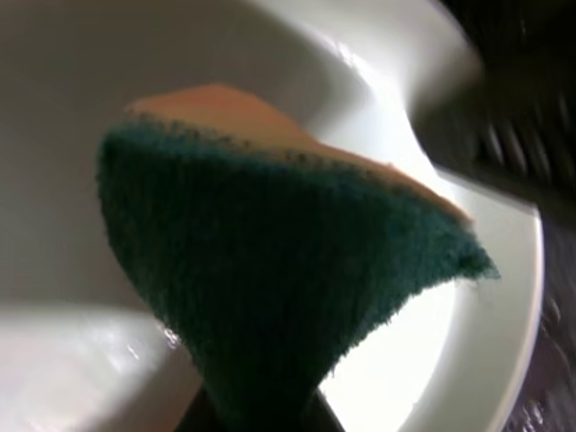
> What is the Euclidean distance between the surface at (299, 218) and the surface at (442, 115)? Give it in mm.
about 54 millimeters
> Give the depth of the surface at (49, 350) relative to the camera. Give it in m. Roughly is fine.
about 0.11 meters
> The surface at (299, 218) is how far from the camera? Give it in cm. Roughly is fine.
about 6 centimeters
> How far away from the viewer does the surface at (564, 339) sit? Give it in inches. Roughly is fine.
about 6 inches
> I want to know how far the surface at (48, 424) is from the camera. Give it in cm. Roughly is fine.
about 11 centimeters
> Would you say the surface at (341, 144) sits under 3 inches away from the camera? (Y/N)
N
